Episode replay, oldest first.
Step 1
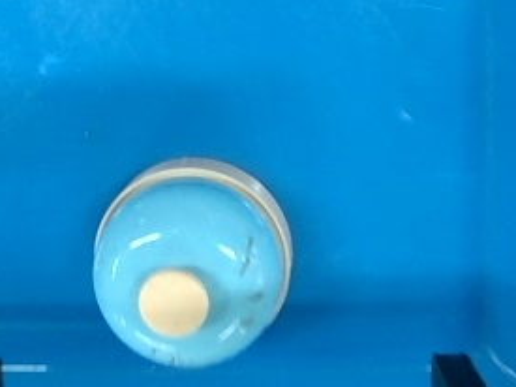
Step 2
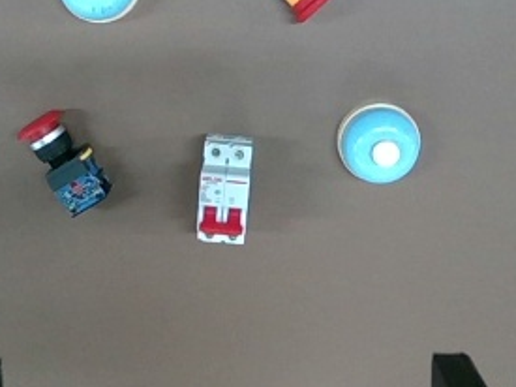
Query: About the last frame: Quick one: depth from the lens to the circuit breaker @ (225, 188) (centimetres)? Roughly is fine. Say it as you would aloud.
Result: fifty-two centimetres
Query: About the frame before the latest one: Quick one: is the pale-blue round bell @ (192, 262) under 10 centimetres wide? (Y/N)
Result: Y
